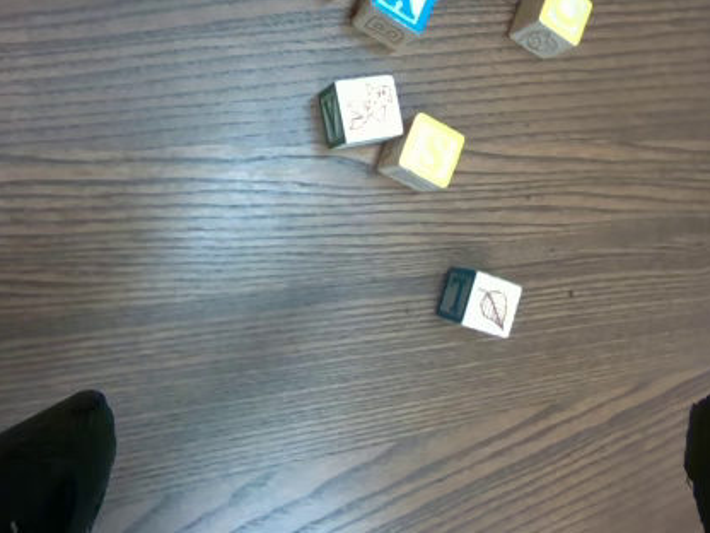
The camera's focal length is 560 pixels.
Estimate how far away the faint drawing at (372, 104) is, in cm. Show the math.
Real size ≈ 2.1 cm
Endpoints: (349, 108), (391, 102)
Apparent size = √((391 − 349)² + (108 − 102)²) = 42 px
Distance from the camera = focal length × real size ÷ apparent size = 560 × 2.1 ÷ 42 = 28.0 cm
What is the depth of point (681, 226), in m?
0.39
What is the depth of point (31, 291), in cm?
24.0
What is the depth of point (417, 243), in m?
0.31
